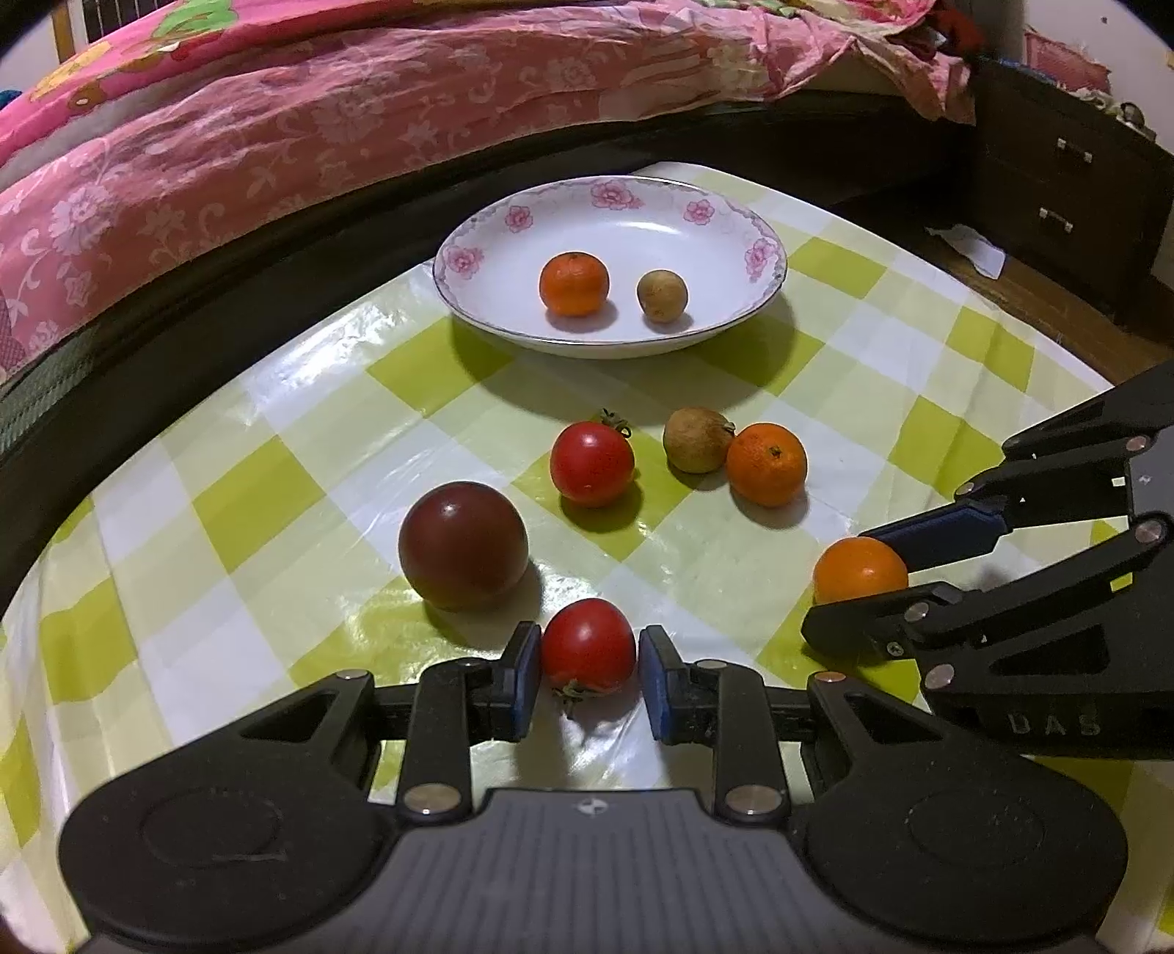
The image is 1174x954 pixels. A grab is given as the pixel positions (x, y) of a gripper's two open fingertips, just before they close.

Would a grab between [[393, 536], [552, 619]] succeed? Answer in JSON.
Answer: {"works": true}

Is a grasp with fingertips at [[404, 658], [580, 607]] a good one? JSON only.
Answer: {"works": false, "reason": "slips"}

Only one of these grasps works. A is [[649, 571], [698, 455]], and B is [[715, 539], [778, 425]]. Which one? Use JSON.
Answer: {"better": "B", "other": "finger_hits_object"}

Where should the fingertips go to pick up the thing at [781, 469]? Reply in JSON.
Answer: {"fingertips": [[671, 506], [737, 415]]}

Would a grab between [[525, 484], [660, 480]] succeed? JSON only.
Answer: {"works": true}

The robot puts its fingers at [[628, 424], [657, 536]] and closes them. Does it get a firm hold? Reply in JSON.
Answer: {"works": false, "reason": "slips"}

